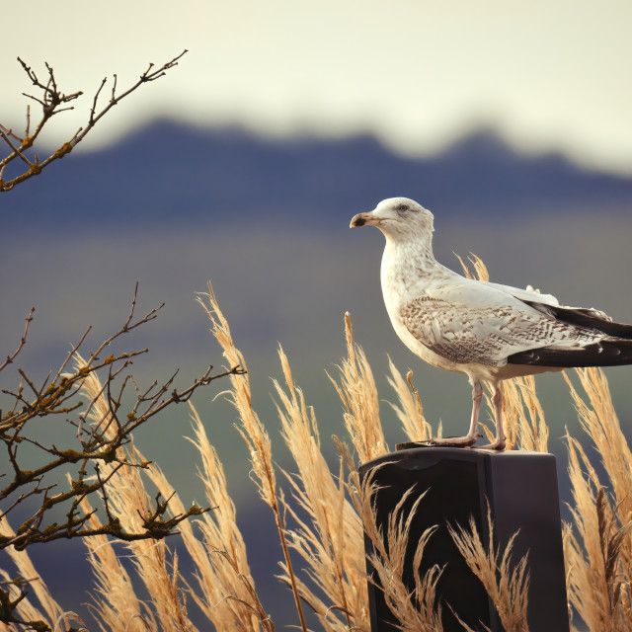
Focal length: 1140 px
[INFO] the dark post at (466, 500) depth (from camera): 1.5 m.
